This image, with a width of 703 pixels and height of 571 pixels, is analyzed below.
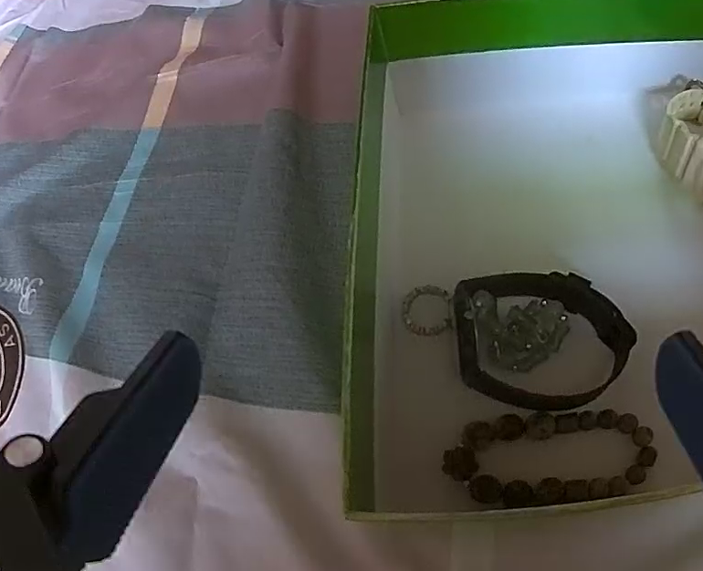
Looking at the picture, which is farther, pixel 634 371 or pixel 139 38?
pixel 139 38

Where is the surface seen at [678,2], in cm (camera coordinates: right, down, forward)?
(14.8, -12.5, 20.0)

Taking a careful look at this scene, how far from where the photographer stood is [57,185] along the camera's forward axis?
0.328m

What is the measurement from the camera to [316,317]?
25.1 cm

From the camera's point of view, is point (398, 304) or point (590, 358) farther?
point (398, 304)

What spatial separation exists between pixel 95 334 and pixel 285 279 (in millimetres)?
109

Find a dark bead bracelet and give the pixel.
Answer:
[550,463]

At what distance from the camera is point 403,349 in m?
0.236

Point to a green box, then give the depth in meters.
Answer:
(376, 35), 0.226 meters

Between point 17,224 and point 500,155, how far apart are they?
0.987 feet

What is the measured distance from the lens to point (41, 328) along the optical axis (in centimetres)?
28.3

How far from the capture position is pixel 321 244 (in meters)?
0.267

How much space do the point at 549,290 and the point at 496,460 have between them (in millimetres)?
71

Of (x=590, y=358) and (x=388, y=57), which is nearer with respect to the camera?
(x=590, y=358)

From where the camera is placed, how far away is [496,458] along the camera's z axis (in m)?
0.209

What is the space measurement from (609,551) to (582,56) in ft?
0.732

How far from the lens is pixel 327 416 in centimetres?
23.1

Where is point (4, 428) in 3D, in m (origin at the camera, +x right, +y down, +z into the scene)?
(-0.193, 0.088, 0.264)

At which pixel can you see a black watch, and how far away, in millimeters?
(545, 354), 216 millimeters

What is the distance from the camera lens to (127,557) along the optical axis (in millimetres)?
222
